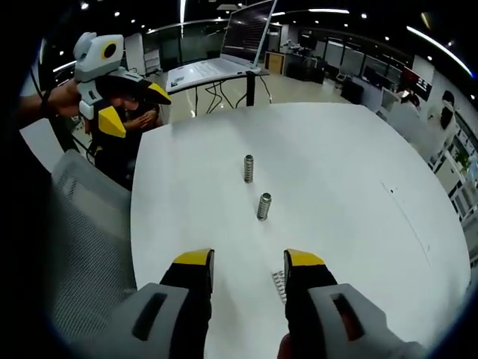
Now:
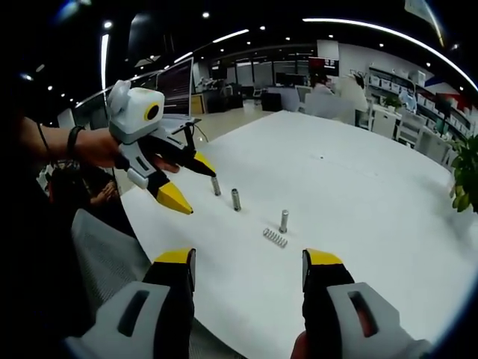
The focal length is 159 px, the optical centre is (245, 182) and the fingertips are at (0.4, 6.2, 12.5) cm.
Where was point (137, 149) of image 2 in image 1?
[92, 86]
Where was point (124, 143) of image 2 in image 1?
[82, 82]
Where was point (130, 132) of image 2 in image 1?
[87, 70]
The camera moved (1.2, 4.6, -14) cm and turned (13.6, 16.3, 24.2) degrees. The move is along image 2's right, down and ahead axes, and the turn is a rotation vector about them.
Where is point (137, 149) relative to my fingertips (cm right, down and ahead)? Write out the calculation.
Match in image 1: (92, 86)
Lens distortion: too large to triangulate
Estimated depth ≈ 17.2 cm
Right of the camera ≈ -14.4 cm
Down from the camera ≈ -4.4 cm
Offset = (right, down, depth) - fingertips = (-14.4, -4.4, 17.2) - (0.4, 6.2, 12.5) = (-14.8, -10.6, 4.7) cm
Between the fingers? no
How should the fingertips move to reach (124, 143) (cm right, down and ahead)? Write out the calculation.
Match in image 1: (82, 82)
Lens distortion: too large to triangulate
Estimated depth ≈ 16.0 cm
Right of the camera ≈ -15.9 cm
Down from the camera ≈ -5.1 cm
Offset = (right, down, depth) - fingertips = (-15.9, -5.1, 16.0) - (0.4, 6.2, 12.5) = (-16.3, -11.3, 3.5) cm
Between the fingers? no
